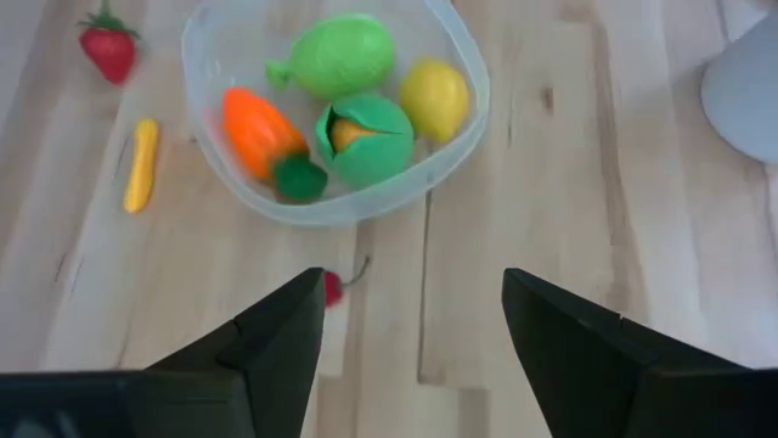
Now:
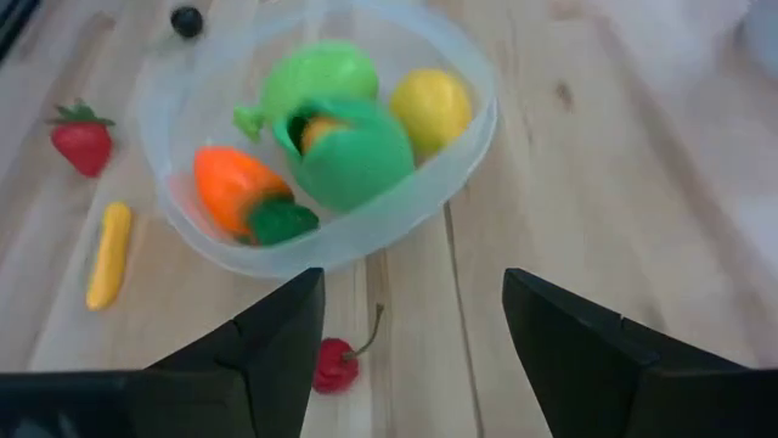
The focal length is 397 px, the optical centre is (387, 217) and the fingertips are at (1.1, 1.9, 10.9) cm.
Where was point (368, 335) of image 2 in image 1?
[352, 273]
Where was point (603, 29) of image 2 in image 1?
[597, 40]
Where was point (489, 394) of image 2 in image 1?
[432, 325]
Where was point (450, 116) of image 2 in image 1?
[450, 112]
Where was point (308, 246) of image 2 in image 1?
[321, 208]
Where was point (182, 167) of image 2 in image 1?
[213, 102]
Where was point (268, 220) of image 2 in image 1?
[289, 176]
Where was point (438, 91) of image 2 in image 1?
[443, 87]
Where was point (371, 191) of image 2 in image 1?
[377, 177]
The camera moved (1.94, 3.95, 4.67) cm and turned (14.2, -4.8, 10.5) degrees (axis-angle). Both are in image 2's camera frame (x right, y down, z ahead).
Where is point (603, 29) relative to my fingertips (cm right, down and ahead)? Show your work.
Same point in image 1: (597, 40)
Lens distortion: small
Without the rotation = (597, 40) rotated by (-14.2, 4.8, -10.5) degrees = (595, 107)
Parallax in y = 107 - 29 = 78 px
Pixels from centre = 107 - 217 = -110 px
Depth = (focal length × move down - pixels from centre × move ahead) / parallax = (397 × 3.95 - (-110) × 4.67) / 78 = (1568.15 - (-513.7)) / 78 = 2081.85 / 78 = 26.7 cm
Right of the camera ≈ 14.8 cm
Down from the camera ≈ -12.8 cm
From the fingertips = (right, down, depth) - fingertips = (14.8, -12.8, 26.7) - (1.1, 1.9, 10.9) = (13.7, -14.7, 15.8) cm
Would closing now pinch that exact spot? no
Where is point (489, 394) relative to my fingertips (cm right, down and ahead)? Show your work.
Same point in image 1: (432, 325)
Lens distortion: small
Without the rotation = (432, 325) rotated by (-14.2, 4.8, -10.5) degrees = (504, 428)
Parallax in y = 428 - 394 = 34 px
Pixels from centre = 428 - 217 = 211 px
Depth = (focal length × move down - pixels from centre × move ahead) / parallax = (397 × 3.95 - 211 × 4.67) / 34 = (1568.15 - 985.37) / 34 = 582.78 / 34 = 17.1 cm
Right of the camera ≈ 4.5 cm
Down from the camera ≈ 7.8 cm
From the fingertips = (right, down, depth) - fingertips = (4.5, 7.8, 17.1) - (1.1, 1.9, 10.9) = (3.4, 5.9, 6.2) cm
Would closing now pinch that exact spot? no
